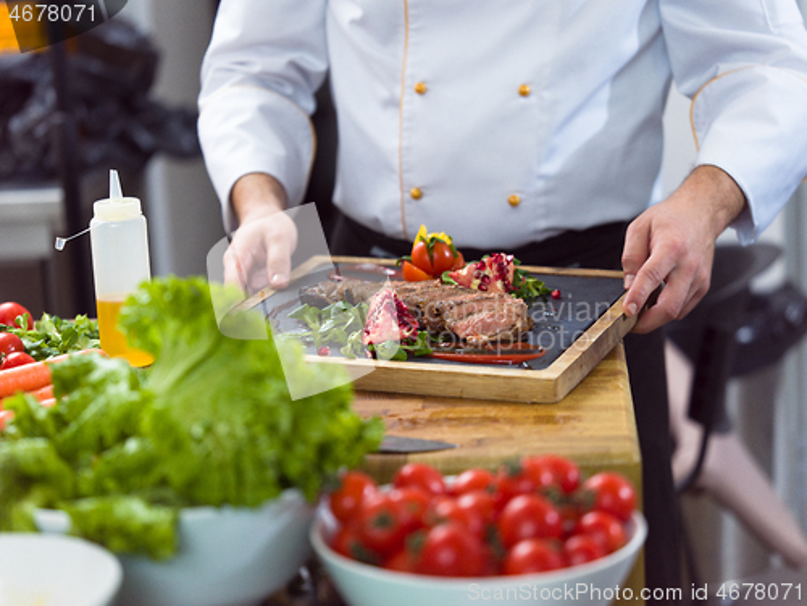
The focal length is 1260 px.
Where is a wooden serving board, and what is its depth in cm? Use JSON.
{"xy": [493, 377], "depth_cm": 112.5}
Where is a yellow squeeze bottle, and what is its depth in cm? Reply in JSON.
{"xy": [118, 265], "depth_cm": 115.4}
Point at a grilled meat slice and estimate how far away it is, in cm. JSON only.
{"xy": [438, 307], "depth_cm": 128.4}
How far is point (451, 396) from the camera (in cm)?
114.6
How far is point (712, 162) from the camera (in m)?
1.359
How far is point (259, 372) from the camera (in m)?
0.869
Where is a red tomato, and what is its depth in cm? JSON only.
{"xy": [528, 519], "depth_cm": 81.9}
